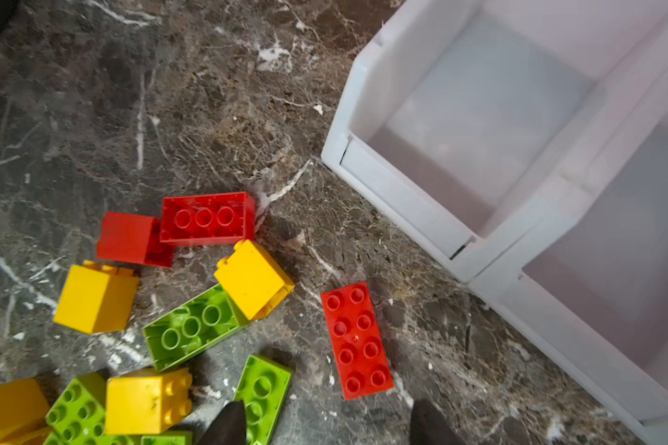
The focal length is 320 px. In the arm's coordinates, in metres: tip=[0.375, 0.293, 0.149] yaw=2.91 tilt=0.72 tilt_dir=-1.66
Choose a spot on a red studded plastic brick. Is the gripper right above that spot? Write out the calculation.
Red studded plastic brick: pixel (365, 378)
Going straight down, the gripper lands at: (348, 364)
Offset right in the image ≈ 0.011 m
Offset up in the image ≈ -0.008 m
Image right, in the arm's axes = (cos(yaw), sin(yaw)) = (cos(2.91), sin(2.91)) = (-0.973, 0.230)
Image up, in the arm's axes = (-sin(yaw), cos(yaw)) = (-0.230, -0.973)
Move = offset right · image right + offset up · image up = 0.011 · (-0.973, 0.230) + (-0.008) · (-0.230, -0.973) = (-0.009, 0.010) m
Goal = tip + move = (0.375, 0.293) + (-0.009, 0.010) = (0.366, 0.303) m
Distance to move = √((-0.009)² + 0.010²) = 0.013 m
Lined up (within 0.02 m)? 0.013 < 0.02, so yes
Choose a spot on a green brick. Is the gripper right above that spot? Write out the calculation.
Green brick: pixel (190, 328)
Going straight down, the gripper lands at: (348, 364)
Offset right in the image ≈ -0.109 m
Offset up in the image ≈ 0.018 m
Image right, in the arm's axes = (cos(yaw), sin(yaw)) = (cos(2.91), sin(2.91)) = (-0.973, 0.230)
Image up, in the arm's axes = (-sin(yaw), cos(yaw)) = (-0.230, -0.973)
Move = offset right · image right + offset up · image up = -0.109 · (-0.973, 0.230) + 0.018 · (-0.230, -0.973) = (0.102, -0.043) m
Goal = tip + move = (0.375, 0.293) + (0.102, -0.043) = (0.477, 0.250) m
Distance to move = √(0.102² + (-0.043)²) = 0.111 m
Lined up (within 0.02 m)? 0.111 ≥ 0.02, so no
